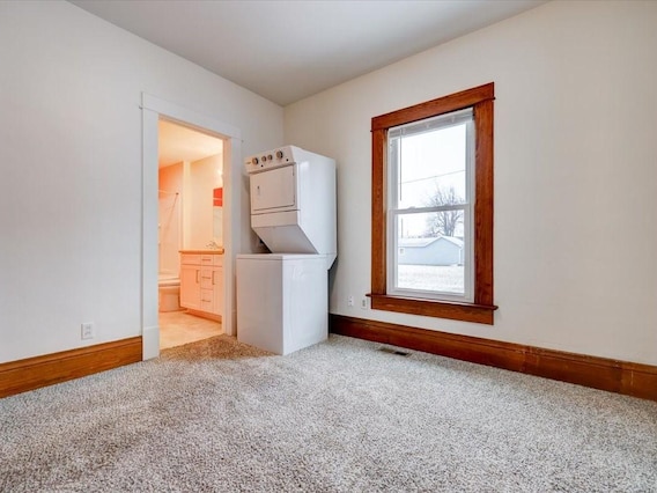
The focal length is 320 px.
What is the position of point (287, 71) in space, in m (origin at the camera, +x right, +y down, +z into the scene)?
(-0.40, -1.68, 3.04)

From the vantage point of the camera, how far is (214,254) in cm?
392

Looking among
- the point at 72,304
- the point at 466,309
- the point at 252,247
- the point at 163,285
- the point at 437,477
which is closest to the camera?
the point at 437,477

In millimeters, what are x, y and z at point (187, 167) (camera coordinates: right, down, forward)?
(-2474, -1389, 5463)

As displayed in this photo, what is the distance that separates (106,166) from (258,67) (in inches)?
63.6

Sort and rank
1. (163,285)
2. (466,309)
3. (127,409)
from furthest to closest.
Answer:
1. (163,285)
2. (466,309)
3. (127,409)

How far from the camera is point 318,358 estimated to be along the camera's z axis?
8.47 ft

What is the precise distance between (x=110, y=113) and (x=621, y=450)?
3.56 metres

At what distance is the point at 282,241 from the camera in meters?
3.16

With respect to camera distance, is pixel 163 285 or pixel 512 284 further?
pixel 163 285

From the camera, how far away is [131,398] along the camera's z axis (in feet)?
5.95

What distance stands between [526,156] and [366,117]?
146cm

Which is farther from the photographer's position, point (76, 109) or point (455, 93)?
point (455, 93)

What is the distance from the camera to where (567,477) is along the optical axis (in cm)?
127

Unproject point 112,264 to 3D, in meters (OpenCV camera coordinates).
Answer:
(-1.61, 0.13, 2.30)

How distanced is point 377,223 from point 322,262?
2.11 feet

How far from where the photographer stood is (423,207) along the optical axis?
286 centimetres

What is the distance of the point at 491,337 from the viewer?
246 cm

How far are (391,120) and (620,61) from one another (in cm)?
153

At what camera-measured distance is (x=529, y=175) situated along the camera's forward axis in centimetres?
231

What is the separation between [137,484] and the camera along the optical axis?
1.15 m

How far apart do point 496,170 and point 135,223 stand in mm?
2798

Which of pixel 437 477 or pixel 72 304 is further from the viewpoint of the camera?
pixel 72 304
